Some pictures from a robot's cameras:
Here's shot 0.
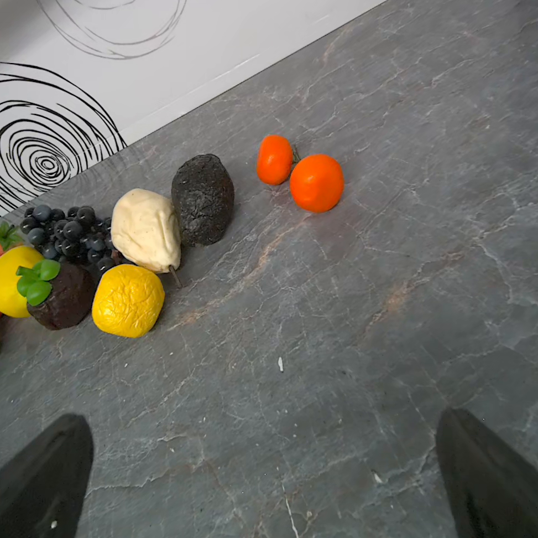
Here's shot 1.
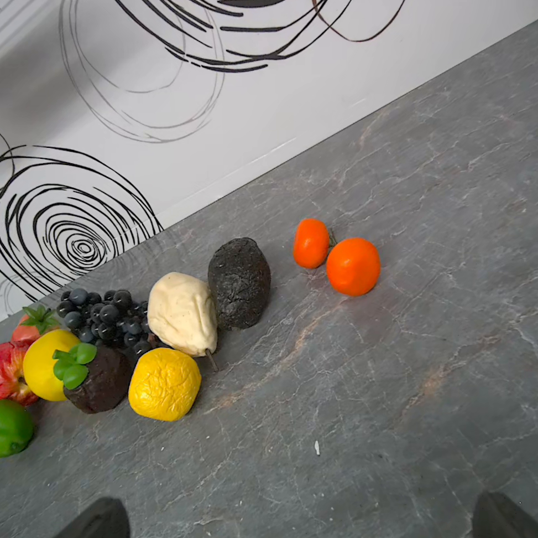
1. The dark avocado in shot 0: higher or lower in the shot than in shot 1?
higher
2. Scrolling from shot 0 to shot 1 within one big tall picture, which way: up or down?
up
